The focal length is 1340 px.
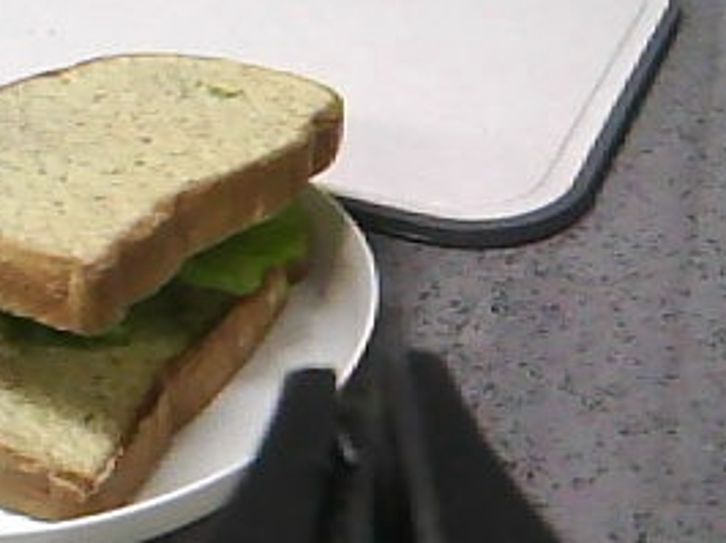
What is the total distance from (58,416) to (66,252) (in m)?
0.052

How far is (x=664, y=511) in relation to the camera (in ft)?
1.135

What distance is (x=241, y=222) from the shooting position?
349mm

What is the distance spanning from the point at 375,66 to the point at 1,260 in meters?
0.253

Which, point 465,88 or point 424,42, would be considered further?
point 424,42

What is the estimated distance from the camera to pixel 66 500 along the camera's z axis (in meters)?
0.324

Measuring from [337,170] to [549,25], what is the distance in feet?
0.487

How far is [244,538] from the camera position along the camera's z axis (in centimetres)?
8.7

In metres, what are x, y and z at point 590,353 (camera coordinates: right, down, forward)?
(0.066, 0.023, 0.396)

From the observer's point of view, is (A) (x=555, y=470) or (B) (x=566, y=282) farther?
(B) (x=566, y=282)

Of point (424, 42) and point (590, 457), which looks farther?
point (424, 42)

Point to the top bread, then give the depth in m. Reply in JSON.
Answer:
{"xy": [66, 175], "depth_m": 0.343}

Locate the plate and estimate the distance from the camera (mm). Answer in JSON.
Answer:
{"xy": [298, 345], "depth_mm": 387}

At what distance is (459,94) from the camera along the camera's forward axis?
0.513m

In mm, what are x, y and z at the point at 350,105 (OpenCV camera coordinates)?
(-5, -63, 507)

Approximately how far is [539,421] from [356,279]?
6.6cm

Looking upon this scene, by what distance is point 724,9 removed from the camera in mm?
596

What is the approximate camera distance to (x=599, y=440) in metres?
0.367

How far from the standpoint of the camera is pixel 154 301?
14.77 inches
